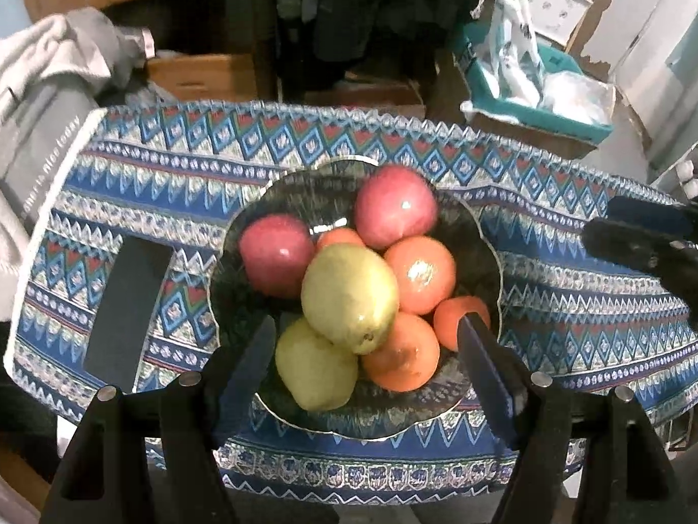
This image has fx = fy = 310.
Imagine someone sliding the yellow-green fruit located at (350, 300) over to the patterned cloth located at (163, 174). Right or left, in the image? left
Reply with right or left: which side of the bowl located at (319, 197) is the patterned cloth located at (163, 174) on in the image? left
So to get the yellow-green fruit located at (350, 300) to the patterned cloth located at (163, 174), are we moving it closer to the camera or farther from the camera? farther
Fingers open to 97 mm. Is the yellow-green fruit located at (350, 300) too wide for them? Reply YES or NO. NO
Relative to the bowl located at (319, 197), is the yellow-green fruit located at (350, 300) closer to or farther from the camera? closer
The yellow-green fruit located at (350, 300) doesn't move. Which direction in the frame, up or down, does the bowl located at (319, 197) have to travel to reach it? down
